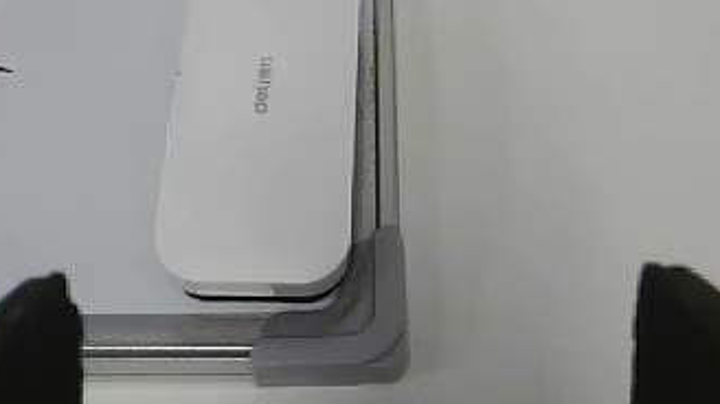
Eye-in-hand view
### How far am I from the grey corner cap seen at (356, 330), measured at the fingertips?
21.8 centimetres

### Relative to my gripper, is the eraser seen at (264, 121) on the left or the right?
left

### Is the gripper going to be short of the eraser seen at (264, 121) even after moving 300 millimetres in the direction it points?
no

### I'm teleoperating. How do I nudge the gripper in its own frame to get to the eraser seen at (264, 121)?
left 2.5 centimetres, down 7.6 centimetres, forward 22.7 centimetres

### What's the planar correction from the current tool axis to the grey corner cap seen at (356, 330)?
right 0.4 centimetres, down 12.6 centimetres

